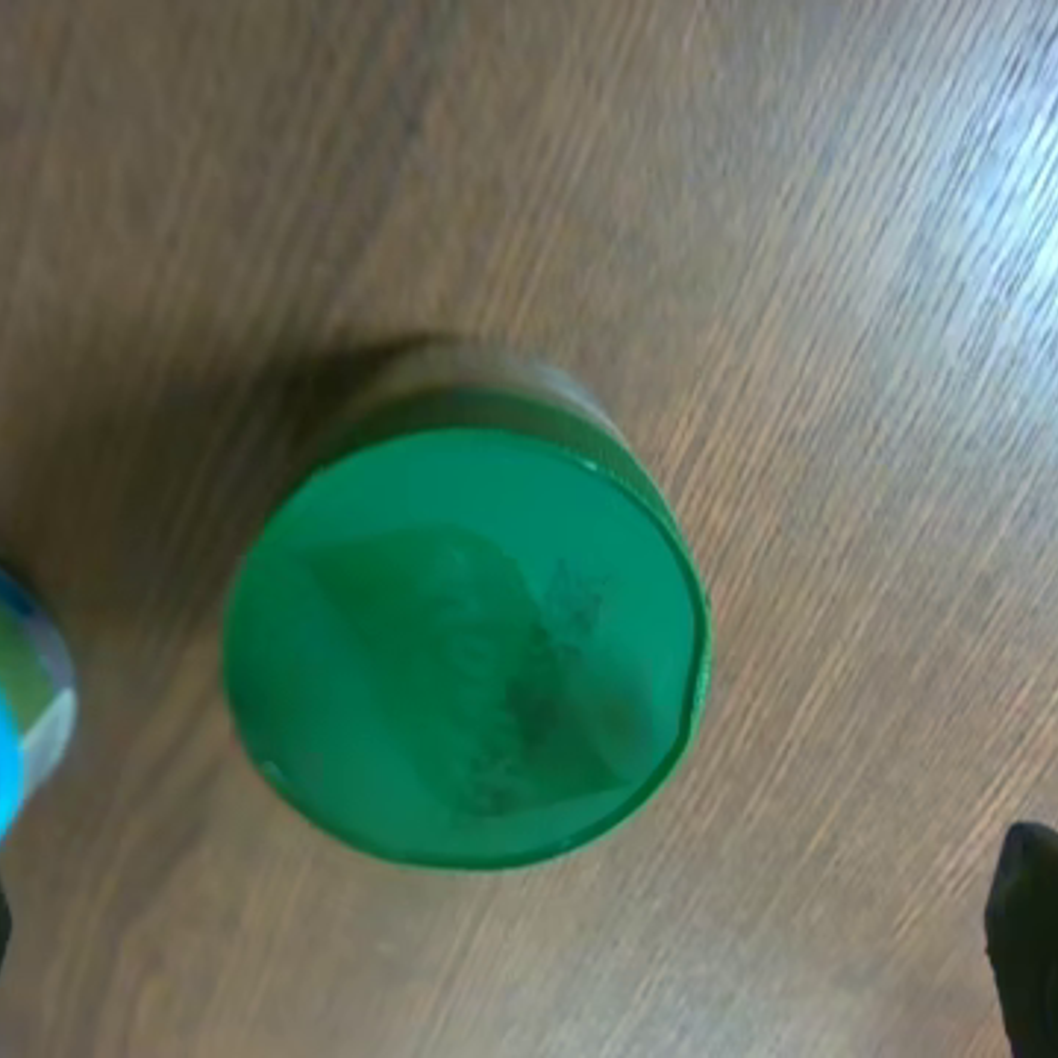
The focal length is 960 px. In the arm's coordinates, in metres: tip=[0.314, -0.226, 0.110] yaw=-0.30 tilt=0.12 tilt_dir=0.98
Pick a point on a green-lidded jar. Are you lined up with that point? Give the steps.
Green-lidded jar: pixel (468, 618)
Going straight down, the gripper lands at: (494, 703)
Error right in the image ≈ -0.004 m
Error up in the image ≈ 0.012 m
Image right, in the arm's axes = (cos(yaw), sin(yaw)) = (cos(-0.30), sin(-0.30)) = (0.955, -0.296)
Image up, in the arm's axes = (-sin(yaw), cos(yaw)) = (0.296, 0.955)
Move = error right × image right + error up × image up = -0.004 × (0.955, -0.296) + 0.012 × (0.296, 0.955) = (0.000, 0.013) m
New position = tip + move = (0.314, -0.226) + (0.000, 0.013) = (0.314, -0.213) m
Length of the move = √(0.000² + 0.013²) = 0.013 m
Lined up (within 0.02 m)? 0.013 < 0.02, so yes
